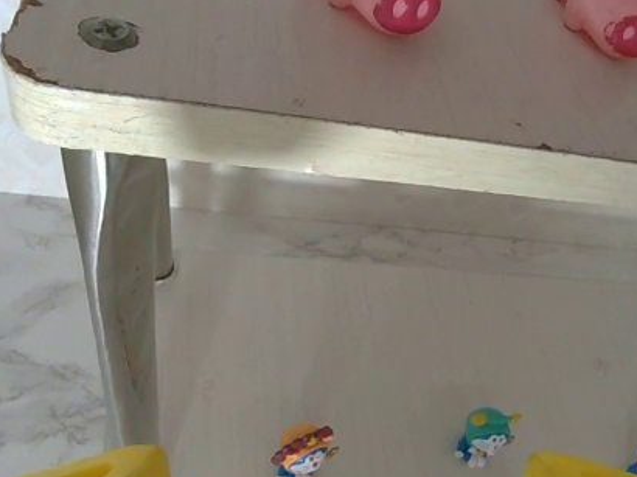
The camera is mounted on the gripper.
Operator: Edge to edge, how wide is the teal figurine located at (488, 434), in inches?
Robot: Somewhere near 1.0 inches.
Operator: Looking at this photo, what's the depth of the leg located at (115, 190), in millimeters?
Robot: Depth: 149 millimeters.
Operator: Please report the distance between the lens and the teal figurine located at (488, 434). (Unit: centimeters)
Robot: Depth: 38.0 centimeters.
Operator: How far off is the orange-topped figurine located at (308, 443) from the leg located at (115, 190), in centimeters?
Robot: Just about 22.2 centimeters.
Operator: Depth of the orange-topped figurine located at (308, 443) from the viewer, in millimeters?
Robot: Approximately 339 millimeters.
